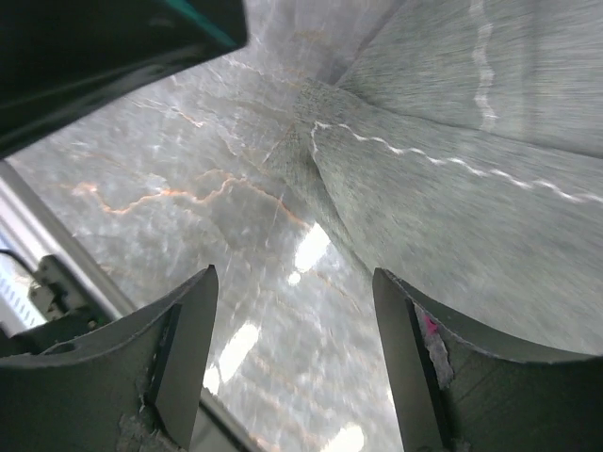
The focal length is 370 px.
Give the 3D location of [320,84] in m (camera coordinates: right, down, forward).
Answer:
(0.013, -0.090, 0.233)

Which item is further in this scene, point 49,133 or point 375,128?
point 375,128

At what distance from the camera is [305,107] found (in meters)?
0.230

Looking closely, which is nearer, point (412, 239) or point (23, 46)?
point (23, 46)

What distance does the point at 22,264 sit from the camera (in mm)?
423

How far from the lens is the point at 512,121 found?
0.203 metres

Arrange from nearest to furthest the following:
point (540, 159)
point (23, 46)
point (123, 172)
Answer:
point (23, 46)
point (540, 159)
point (123, 172)

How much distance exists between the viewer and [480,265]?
0.682ft

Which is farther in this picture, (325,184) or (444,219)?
(325,184)

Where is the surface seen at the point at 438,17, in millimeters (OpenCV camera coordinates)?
(76, -114, 199)

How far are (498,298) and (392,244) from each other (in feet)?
0.214

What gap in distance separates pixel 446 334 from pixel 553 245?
0.150 m

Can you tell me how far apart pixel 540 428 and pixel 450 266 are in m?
0.167

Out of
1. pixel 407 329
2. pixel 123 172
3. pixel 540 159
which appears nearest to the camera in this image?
pixel 407 329

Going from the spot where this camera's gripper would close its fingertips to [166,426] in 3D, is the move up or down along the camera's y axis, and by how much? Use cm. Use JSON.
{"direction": "down", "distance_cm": 3.0}

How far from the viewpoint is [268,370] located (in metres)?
0.301

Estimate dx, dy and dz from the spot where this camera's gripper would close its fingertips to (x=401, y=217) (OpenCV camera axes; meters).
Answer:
(0.062, -0.026, 0.067)

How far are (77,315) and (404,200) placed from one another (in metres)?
0.337

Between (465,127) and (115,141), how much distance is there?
0.974ft

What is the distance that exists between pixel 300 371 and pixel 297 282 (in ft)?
0.235

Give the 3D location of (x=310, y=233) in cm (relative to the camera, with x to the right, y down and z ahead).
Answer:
(0.8, 0.5, 26.9)

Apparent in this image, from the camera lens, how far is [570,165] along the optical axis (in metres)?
0.198

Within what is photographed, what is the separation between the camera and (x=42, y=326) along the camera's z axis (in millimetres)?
341

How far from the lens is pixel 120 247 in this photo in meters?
0.356

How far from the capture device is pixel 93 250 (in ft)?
1.224

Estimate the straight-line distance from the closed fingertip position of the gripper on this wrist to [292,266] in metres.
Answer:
0.130

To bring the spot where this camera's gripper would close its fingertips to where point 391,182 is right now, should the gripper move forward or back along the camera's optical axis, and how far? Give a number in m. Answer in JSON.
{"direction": "forward", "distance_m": 0.067}
